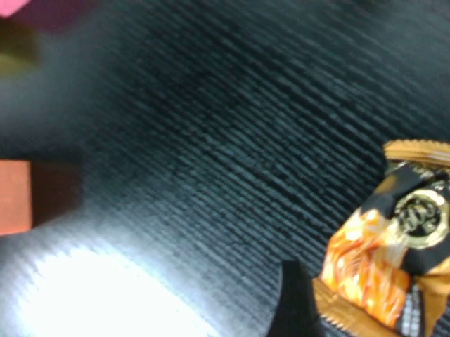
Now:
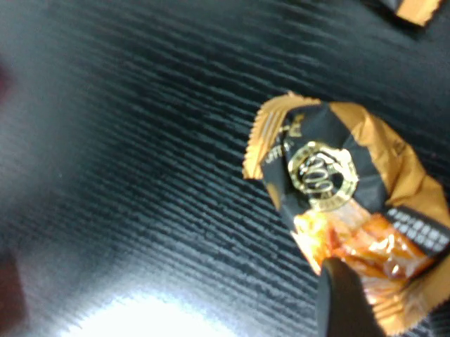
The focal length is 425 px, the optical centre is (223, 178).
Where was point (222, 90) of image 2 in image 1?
[307, 40]
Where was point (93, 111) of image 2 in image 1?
[184, 36]
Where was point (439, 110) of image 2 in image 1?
out of view
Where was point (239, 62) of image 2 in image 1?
[328, 18]
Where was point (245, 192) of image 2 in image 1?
[307, 133]
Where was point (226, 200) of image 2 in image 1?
[288, 137]
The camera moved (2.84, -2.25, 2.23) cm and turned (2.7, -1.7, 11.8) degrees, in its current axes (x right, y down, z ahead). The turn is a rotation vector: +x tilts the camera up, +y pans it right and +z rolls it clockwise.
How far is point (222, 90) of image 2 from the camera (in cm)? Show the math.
Match in image 1: (307, 40)
Lens distortion: small
Corrected for the turn = (307, 40) rotated by (-2.7, 1.7, -11.8) degrees = (291, 46)
Disparity in x = 291 - 222 = 69 px
Pixels from centre = 291 - 223 = 68 px
Depth = (focal length * move right - pixels from centre * move ahead) / disparity = (425 * 2.84 - 68 * 2.23) / 69 = (1207 - 151.64) / 69 = 1055.36 / 69 = 15.3 cm
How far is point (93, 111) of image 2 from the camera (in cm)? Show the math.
Match in image 1: (184, 36)
Lens distortion: small
Corrected for the turn = (184, 36) rotated by (-2.7, 1.7, -11.8) degrees = (171, 68)
Disparity in x = 171 - 93 = 78 px
Pixels from centre = 171 - 223 = -52 px
Depth = (focal length * move right - pixels from centre * move ahead) / disparity = (425 * 2.84 - (-52) * 2.23) / 78 = (1207 - (-115.96)) / 78 = 1322.96 / 78 = 17.0 cm
